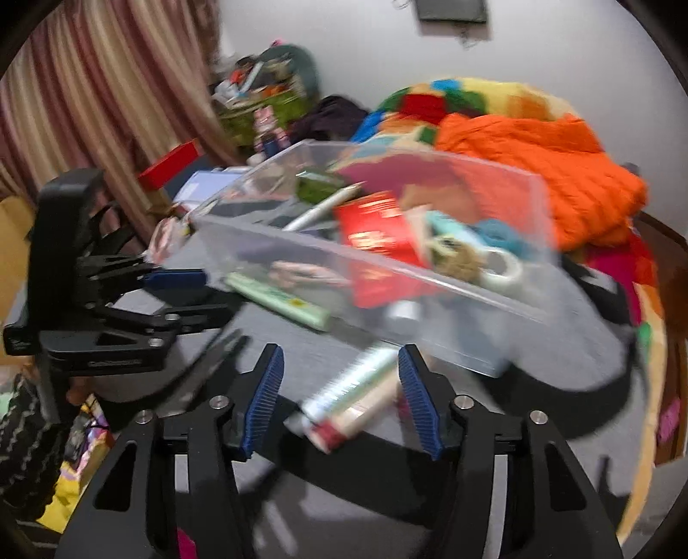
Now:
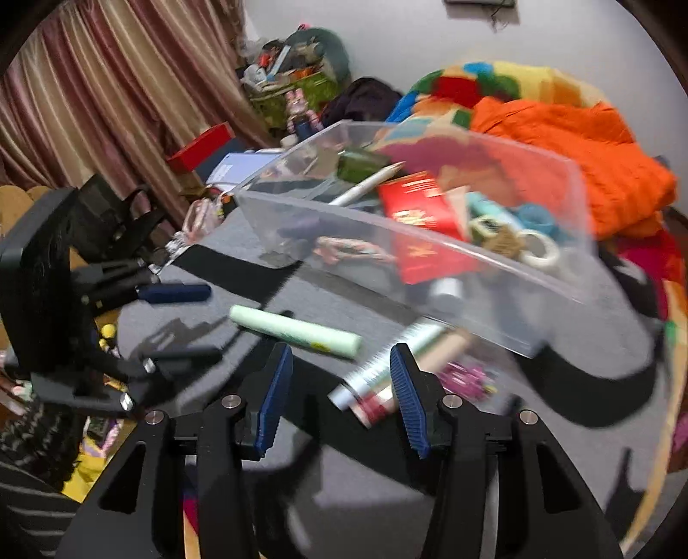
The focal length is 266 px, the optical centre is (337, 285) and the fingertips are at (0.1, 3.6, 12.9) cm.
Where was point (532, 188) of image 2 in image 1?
[496, 204]
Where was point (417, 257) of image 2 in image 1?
[372, 281]
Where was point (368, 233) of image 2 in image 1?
[322, 257]
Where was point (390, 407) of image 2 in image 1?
[349, 433]
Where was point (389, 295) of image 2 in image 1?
[345, 319]
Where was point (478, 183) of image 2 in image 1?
[440, 201]
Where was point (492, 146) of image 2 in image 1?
[456, 163]
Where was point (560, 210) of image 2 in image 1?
[523, 225]
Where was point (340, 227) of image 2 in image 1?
[294, 252]
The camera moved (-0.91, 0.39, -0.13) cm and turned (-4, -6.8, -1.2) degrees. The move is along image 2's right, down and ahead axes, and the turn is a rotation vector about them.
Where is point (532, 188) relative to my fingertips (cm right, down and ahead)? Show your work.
Same point in image 1: (496, 204)
Lens distortion: too large to triangulate
Depth by eye ~ 18.5 cm
Right of the camera ~ 18.0 cm
Down from the camera ~ -8.9 cm
From the fingertips = (right, down, depth) - fingertips = (18.0, -8.9, 18.5) - (0.1, 3.6, 12.9) = (17.9, -12.5, 5.6) cm
If I closed now, would that point be between the fingertips? no
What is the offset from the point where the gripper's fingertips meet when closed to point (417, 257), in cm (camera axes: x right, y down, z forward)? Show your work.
Same point in image 1: (372, 281)
Lens distortion: too large to triangulate
Depth by eye ~ 13.4 cm
Right of the camera ~ 4.2 cm
Down from the camera ~ -1.4 cm
From the fingertips = (right, down, depth) - fingertips = (4.2, -1.4, 13.4) - (0.1, 3.6, 12.9) = (4.1, -5.0, 0.5) cm
If I closed now, would that point be between the fingertips? no
